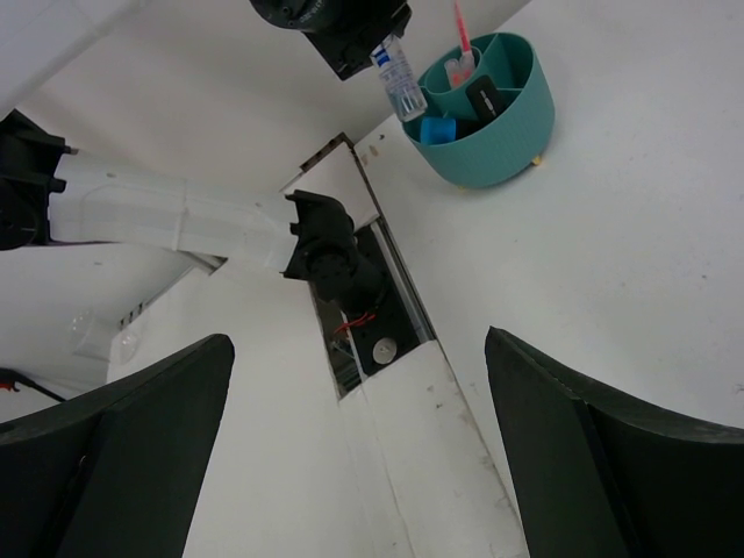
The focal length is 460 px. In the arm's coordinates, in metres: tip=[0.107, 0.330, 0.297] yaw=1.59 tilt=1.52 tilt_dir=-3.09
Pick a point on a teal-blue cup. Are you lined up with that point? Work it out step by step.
Teal-blue cup: pixel (494, 154)
Spot straight below the gripper: (580, 492)
Error right in the picture ≈ 0.016 m, ignoring height (the point only appears left of the landing spot because of the viewpoint)
Error up in the picture ≈ 0.295 m
Picture right, in the arm's axes = (cos(yaw), sin(yaw)) = (cos(1.59), sin(1.59)) = (-0.019, 1.000)
Picture up, in the arm's axes = (-sin(yaw), cos(yaw)) = (-1.000, -0.019)
Move = error right × picture right + error up × picture up = 0.016 × (-0.019, 1.000) + 0.295 × (-1.000, -0.019) = (-0.295, 0.010) m
Goal = tip + move = (0.107, 0.330) + (-0.295, 0.010) = (-0.188, 0.340) m
Distance to move = √((-0.295)² + 0.010²) = 0.295 m
Lined up (within 0.02 m)? 0.295 ≥ 0.02, so no
